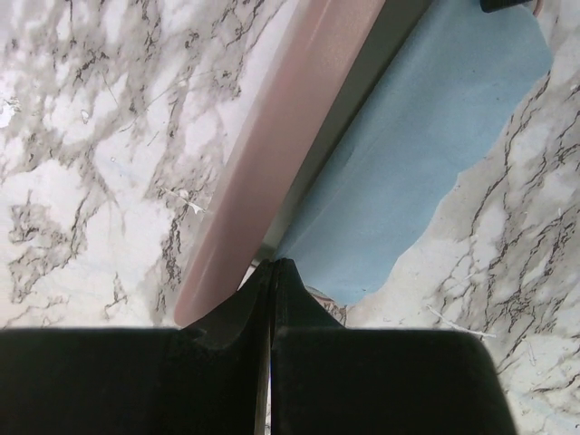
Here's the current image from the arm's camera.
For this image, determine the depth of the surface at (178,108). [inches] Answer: Roughly 6.8 in
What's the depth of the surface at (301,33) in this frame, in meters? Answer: Roughly 0.085 m
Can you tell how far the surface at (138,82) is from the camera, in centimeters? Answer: Roughly 16.9 cm
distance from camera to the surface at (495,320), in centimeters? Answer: Roughly 19.3 cm
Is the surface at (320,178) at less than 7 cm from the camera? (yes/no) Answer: No
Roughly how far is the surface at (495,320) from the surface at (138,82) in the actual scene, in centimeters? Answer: Roughly 22.2 cm
